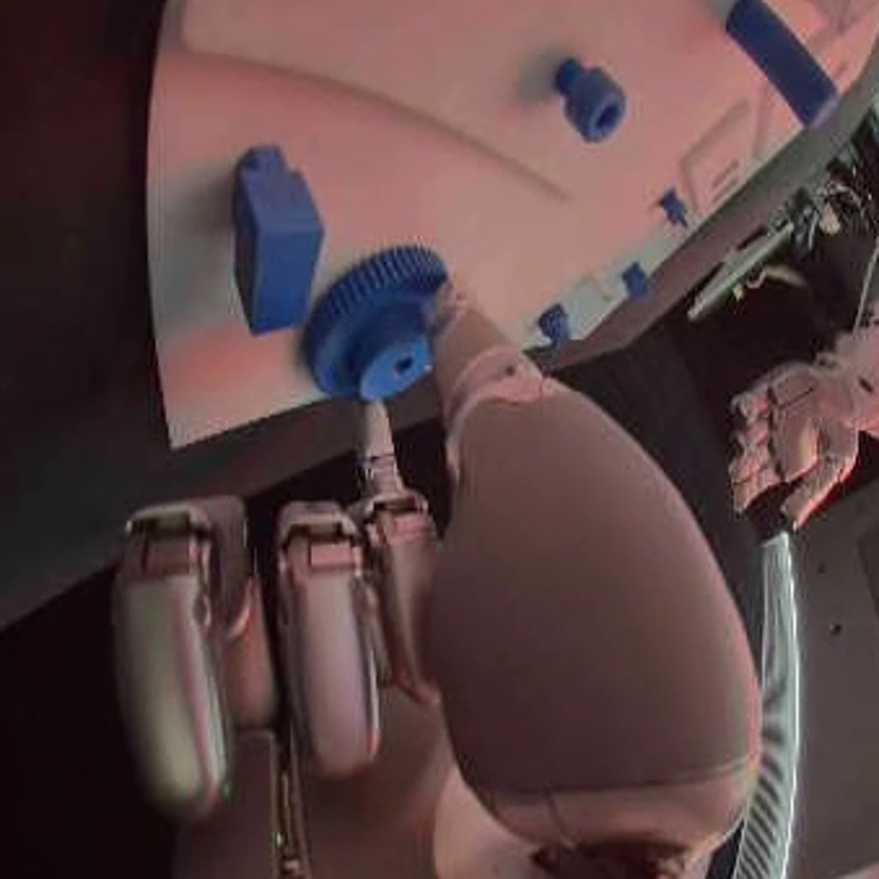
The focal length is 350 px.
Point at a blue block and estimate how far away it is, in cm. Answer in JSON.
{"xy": [281, 229], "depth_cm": 5.0}
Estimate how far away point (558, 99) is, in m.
0.080
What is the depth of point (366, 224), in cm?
9.0
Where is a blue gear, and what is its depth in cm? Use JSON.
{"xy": [366, 338], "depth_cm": 11.4}
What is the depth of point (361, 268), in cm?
10.3
